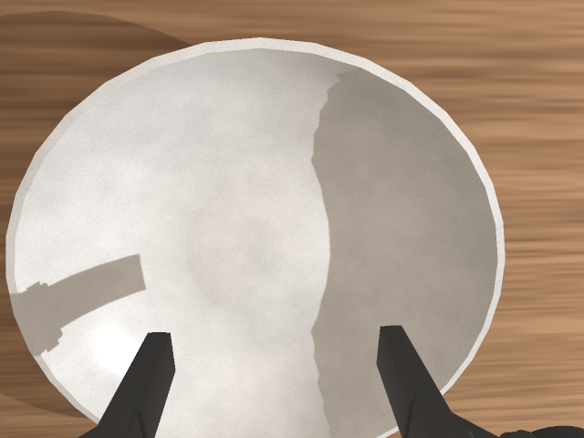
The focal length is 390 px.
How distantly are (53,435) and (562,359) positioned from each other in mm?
316

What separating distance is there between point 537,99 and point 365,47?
8.5cm

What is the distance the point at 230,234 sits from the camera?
0.19m

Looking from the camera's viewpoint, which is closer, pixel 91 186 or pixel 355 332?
pixel 91 186

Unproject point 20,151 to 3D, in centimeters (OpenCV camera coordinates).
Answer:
(-12.0, -3.0, 17.2)

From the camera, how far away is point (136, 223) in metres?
0.18

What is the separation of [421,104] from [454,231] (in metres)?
0.06

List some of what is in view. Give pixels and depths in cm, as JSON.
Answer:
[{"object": "bowl", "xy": [255, 239], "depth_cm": 19.2}]

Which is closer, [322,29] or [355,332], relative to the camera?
[322,29]

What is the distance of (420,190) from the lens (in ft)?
0.56

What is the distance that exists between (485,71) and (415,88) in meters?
0.07

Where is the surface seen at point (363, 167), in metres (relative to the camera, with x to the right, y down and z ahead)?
(0.032, -0.023, 0.175)

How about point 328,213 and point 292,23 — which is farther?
point 328,213

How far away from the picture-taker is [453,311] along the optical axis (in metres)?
0.18

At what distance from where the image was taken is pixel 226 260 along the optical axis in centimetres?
19.6

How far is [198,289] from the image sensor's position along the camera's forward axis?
7.90 inches

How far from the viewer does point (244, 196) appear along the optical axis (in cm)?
18.4

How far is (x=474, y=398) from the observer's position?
0.25 metres
